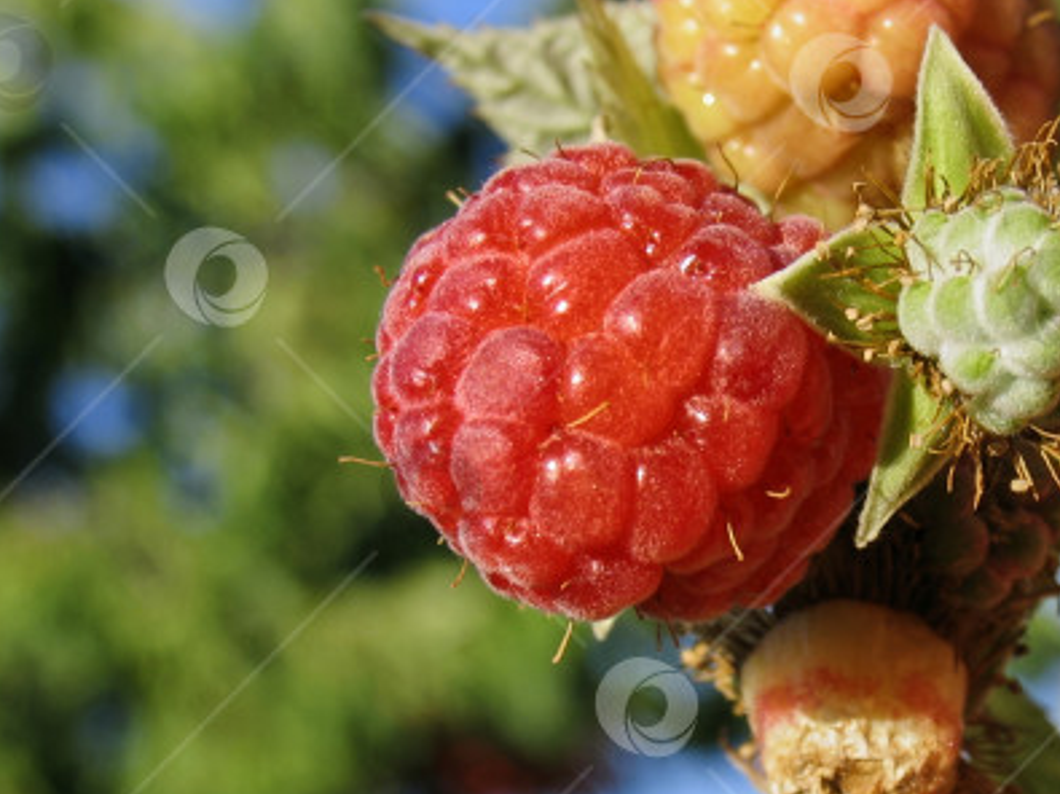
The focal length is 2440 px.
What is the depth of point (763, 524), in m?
0.094
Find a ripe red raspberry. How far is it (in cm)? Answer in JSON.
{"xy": [621, 392], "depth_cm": 9.2}
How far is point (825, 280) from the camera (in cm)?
9.4
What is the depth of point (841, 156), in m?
0.106
